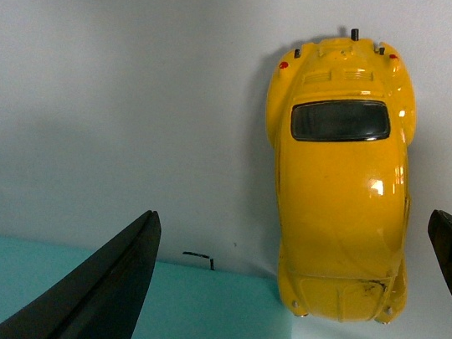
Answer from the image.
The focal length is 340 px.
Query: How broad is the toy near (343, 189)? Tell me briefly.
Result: Approximately 34 millimeters.
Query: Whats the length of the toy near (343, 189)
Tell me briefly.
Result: close to 83 millimeters
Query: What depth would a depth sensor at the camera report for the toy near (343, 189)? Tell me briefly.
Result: Somewhere near 82 millimeters.
